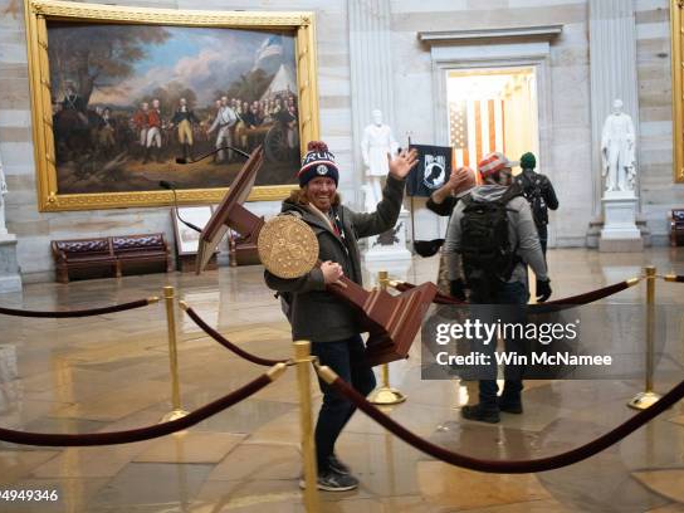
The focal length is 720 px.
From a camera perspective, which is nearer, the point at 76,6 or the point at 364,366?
the point at 364,366

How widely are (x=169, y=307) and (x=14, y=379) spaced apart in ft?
7.49

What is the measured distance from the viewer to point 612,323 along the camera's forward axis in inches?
306

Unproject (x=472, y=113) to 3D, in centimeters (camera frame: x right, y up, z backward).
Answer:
(369, 404, -2047)

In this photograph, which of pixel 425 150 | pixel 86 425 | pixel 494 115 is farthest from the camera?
pixel 494 115

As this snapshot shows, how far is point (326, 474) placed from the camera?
12.9 feet

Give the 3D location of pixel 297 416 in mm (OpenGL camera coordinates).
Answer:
(-325, -1166, -5275)

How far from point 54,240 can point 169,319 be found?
428 inches

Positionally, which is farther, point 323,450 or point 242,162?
point 242,162

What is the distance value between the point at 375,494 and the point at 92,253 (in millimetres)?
12693

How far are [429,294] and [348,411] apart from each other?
76 cm

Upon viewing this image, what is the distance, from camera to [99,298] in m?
11.9

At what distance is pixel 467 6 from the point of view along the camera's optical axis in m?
17.1

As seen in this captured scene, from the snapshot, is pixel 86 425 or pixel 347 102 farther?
pixel 347 102

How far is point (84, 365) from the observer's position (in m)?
7.27

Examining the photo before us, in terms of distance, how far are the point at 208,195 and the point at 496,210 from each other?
12.3 meters

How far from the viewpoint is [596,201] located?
1665 cm

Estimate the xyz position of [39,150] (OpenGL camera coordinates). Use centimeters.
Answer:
(-618, 217, -1490)

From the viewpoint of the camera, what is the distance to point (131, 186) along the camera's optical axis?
52.5 feet

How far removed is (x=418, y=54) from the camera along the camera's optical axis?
55.9ft

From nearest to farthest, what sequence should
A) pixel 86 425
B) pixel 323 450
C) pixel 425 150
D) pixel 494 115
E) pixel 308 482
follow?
pixel 308 482
pixel 323 450
pixel 86 425
pixel 425 150
pixel 494 115

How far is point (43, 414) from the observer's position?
5.63 m

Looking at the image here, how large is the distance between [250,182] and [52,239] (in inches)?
504
